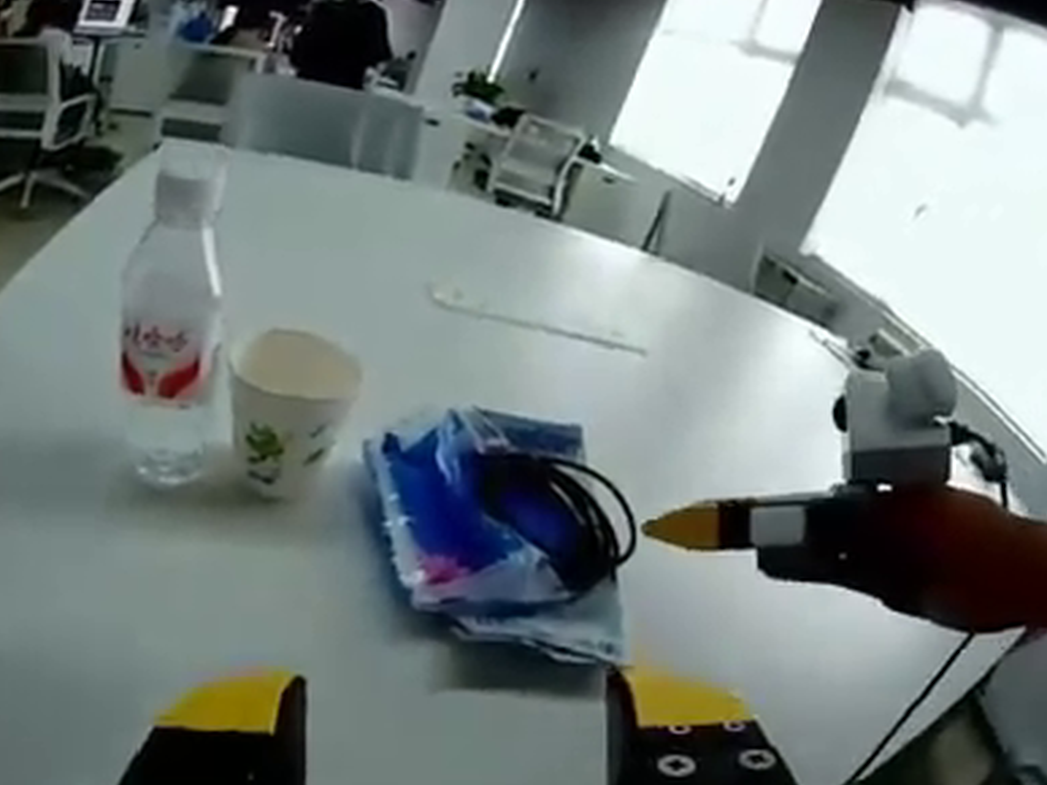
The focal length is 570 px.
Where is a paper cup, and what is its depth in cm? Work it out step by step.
Location: (282, 364)
Edge pixels: (297, 331), (297, 494)
Size in pixels = 494 - 331 = 163 px
Actual size ≈ 9.4 cm
Distance from the camera = focal length * actual size / size in pixels = 570 * 9.4 / 163 = 32.9 cm
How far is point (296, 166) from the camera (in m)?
0.971
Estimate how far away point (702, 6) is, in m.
3.310
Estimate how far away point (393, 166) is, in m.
1.159
